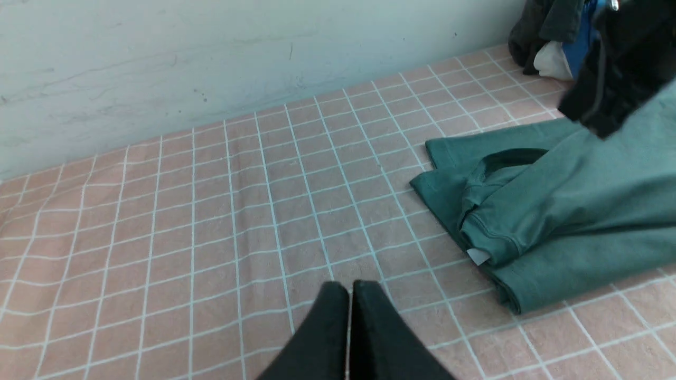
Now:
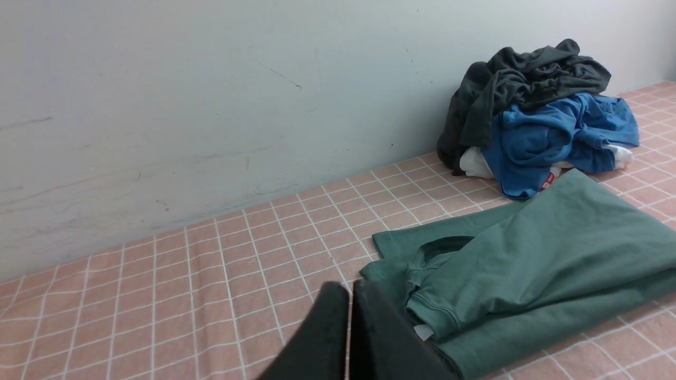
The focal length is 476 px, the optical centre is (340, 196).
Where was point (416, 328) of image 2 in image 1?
[469, 251]
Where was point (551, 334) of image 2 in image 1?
[627, 270]
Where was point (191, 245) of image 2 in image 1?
[231, 141]
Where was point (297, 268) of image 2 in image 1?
[342, 174]
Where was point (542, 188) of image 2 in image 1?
hidden
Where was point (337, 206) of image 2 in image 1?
[387, 105]
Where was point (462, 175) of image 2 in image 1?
[535, 74]
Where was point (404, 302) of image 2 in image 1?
[458, 221]
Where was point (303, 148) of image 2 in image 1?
[352, 35]
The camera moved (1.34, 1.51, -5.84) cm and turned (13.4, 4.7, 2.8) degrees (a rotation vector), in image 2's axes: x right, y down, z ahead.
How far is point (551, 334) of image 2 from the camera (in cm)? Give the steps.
Same point in image 1: (627, 270)
Lens distortion: small
Without the rotation = (627, 270) rotated by (-13.4, -4.7, -2.8) degrees = (598, 370)
Shift in x = 598 − 551 = 47 px
Pixels from centre = 598 − 340 = 258 px
Depth = (focal length × move right − pixels from centre × move ahead) / shift = (476 × 1.34 − 258 × (-5.84)) / 47 = (637.84 − (-1506.72)) / 47 = 2144.56 / 47 = 45.6 cm
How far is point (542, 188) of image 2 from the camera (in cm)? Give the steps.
Same point in image 1: hidden, so can't triangulate
Estimated depth ≈ 72.5 cm
